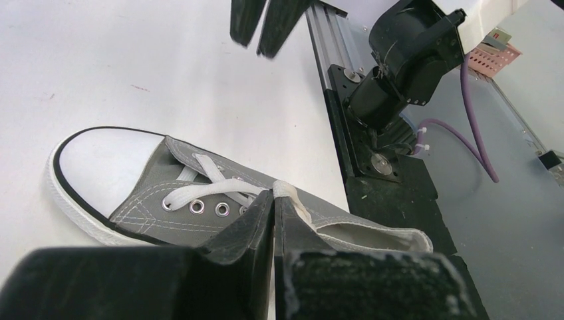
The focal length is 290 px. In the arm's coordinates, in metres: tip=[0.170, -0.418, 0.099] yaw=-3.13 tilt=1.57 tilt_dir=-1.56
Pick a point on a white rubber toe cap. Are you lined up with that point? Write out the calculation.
White rubber toe cap: pixel (104, 157)
Going straight down, the gripper lands at: (232, 256)
Gap right in the picture ≈ -0.095 m
Gap up in the picture ≈ 0.029 m
Picture right, in the arm's axes = (cos(yaw), sin(yaw)) = (cos(-3.13), sin(-3.13)) = (-1.000, -0.012)
Picture up, in the arm's axes = (-sin(yaw), cos(yaw)) = (0.012, -1.000)
Move = gap right × picture right + gap up × picture up = -0.095 × (-1.000, -0.012) + 0.029 × (0.012, -1.000) = (0.095, -0.028) m
New position = tip + move = (0.170, -0.418) + (0.095, -0.028) = (0.265, -0.446) m
Length of the move = √(0.095² + (-0.028)²) = 0.099 m
Lined up (within 0.02 m)? 0.099 ≥ 0.02, so no
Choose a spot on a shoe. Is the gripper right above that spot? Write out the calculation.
Shoe: pixel (145, 189)
Going straight down, the gripper lands at: (232, 256)
Gap right in the picture ≈ -0.067 m
Gap up in the picture ≈ 0.013 m
Picture right, in the arm's axes = (cos(yaw), sin(yaw)) = (cos(-3.13), sin(-3.13)) = (-1.000, -0.012)
Picture up, in the arm's axes = (-sin(yaw), cos(yaw)) = (0.012, -1.000)
Move = gap right × picture right + gap up × picture up = -0.067 × (-1.000, -0.012) + 0.013 × (0.012, -1.000) = (0.067, -0.012) m
New position = tip + move = (0.170, -0.418) + (0.067, -0.012) = (0.237, -0.430) m
Length of the move = √(0.067² + (-0.012)²) = 0.068 m
Lined up (within 0.02 m)? 0.068 ≥ 0.02, so no
